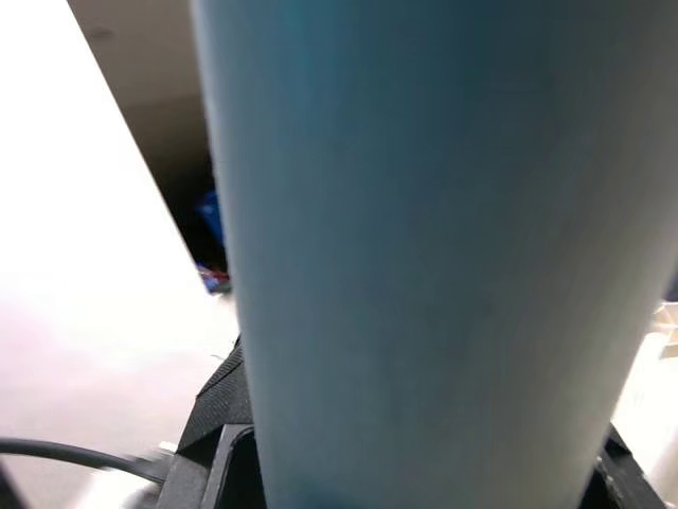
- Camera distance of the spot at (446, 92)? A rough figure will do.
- 0.05 m
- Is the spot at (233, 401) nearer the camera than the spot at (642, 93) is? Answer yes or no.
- no
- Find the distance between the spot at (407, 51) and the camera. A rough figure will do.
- 0.05 m
